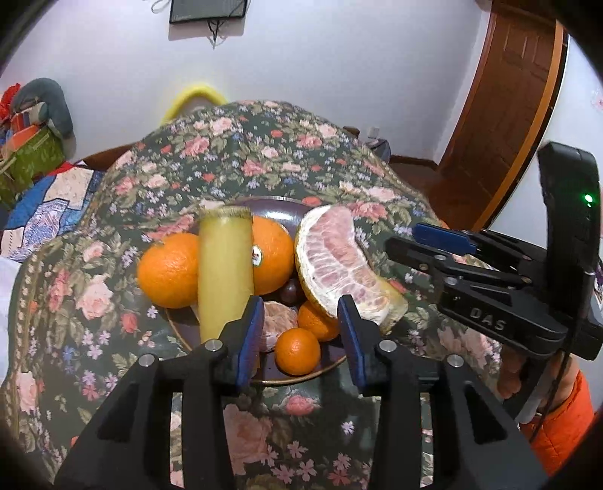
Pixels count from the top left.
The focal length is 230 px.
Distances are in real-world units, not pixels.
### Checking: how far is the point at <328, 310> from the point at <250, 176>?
12.0 inches.

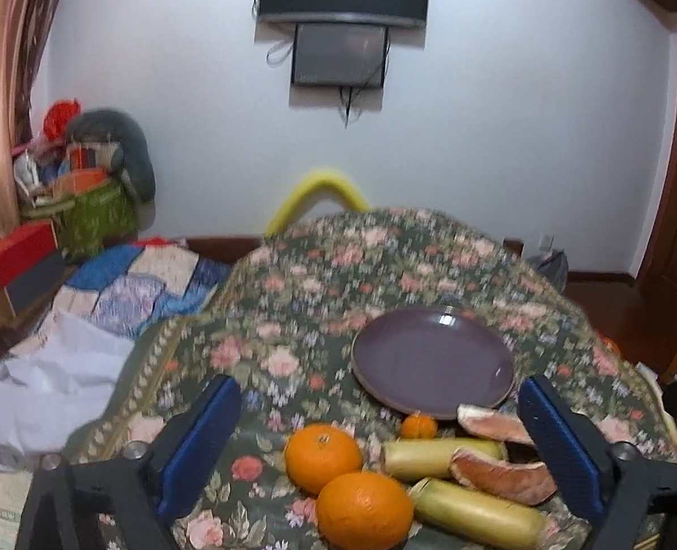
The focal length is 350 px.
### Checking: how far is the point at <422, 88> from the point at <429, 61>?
5.4 inches.

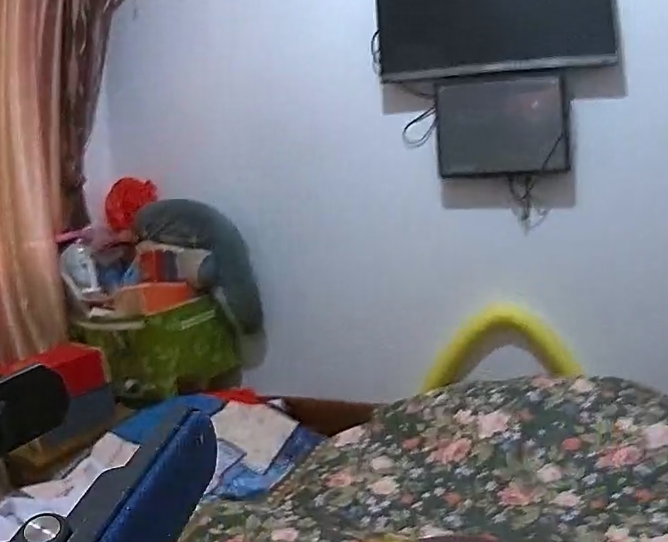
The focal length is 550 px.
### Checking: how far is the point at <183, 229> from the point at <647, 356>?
63.6 inches.

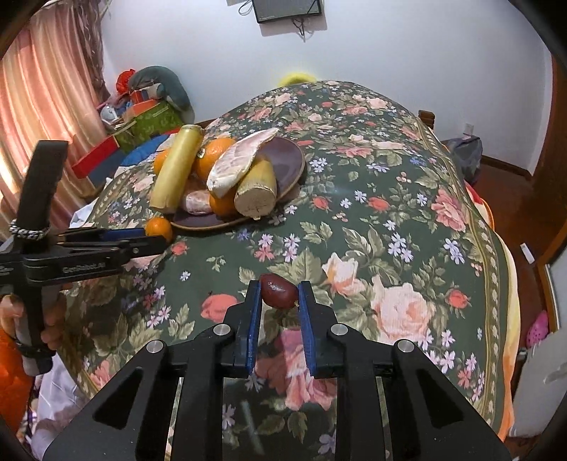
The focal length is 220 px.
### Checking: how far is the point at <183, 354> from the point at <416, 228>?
8.2 inches.

